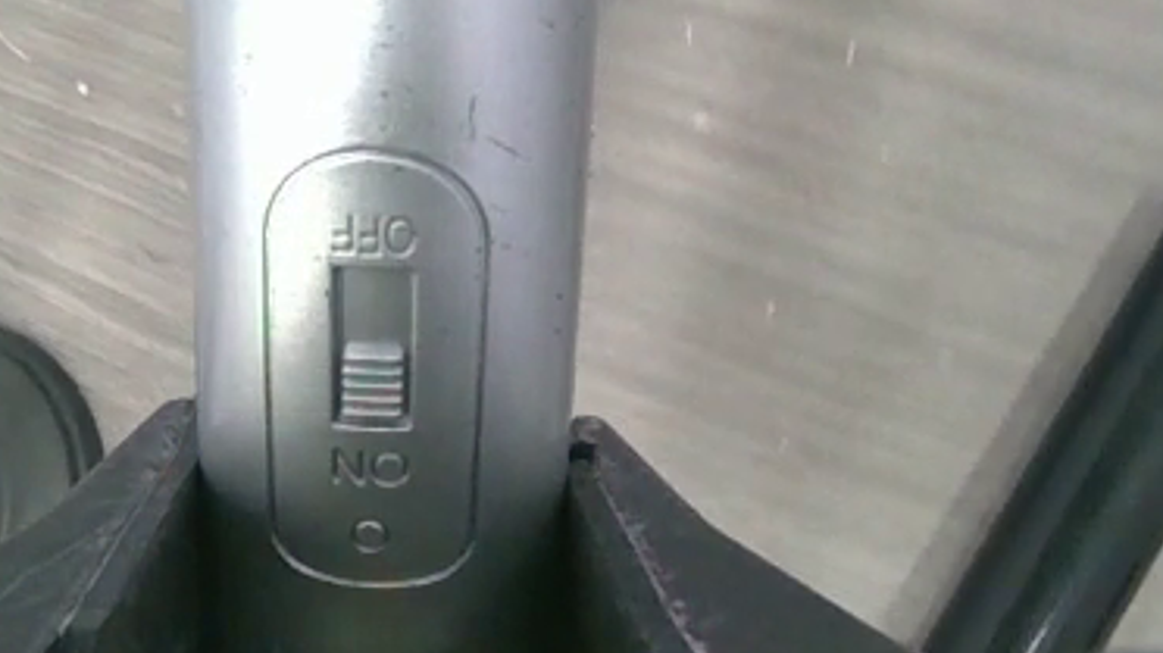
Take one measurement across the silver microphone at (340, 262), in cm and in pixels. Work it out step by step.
Physical size ≈ 3.1 cm
Edge pixels: (198, 262), (579, 262)
Size in the image = 579 - 198 = 381 px
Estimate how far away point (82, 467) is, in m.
0.410
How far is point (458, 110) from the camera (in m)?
0.101
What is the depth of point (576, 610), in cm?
11.2
